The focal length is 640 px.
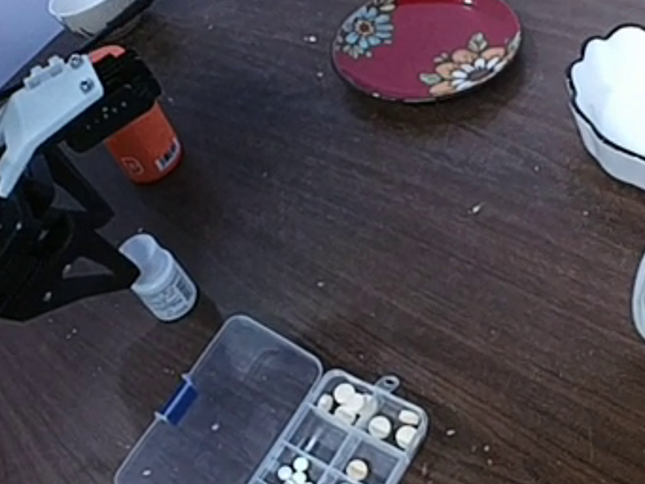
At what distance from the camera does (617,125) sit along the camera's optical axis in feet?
1.329

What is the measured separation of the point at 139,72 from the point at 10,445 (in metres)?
0.281

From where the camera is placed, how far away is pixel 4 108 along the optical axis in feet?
0.975

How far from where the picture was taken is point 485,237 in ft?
1.314

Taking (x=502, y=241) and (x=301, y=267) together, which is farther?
(x=301, y=267)

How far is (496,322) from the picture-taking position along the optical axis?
1.197 feet

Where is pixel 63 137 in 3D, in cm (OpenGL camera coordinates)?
(-12.3, 5.0, -28.7)

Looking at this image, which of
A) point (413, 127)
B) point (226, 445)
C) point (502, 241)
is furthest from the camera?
point (413, 127)

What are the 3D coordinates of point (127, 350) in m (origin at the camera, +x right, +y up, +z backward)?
(-0.132, -0.074, -0.420)

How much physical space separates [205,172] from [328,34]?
181 mm

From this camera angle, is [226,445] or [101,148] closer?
[226,445]

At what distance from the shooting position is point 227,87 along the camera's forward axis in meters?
0.562

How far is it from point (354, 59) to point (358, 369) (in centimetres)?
27.1

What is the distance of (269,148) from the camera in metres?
0.500

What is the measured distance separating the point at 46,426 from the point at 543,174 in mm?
380

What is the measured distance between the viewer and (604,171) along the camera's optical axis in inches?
15.98

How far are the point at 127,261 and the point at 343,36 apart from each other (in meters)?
0.289

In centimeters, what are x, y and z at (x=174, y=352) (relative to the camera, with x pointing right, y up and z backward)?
(-9.7, -7.3, -41.0)

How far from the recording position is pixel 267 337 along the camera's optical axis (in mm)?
398

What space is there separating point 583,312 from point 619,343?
0.028m

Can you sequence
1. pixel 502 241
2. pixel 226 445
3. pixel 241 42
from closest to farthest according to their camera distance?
pixel 226 445 → pixel 502 241 → pixel 241 42

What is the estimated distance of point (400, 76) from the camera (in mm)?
499

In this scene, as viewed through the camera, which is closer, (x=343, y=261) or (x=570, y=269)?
(x=570, y=269)
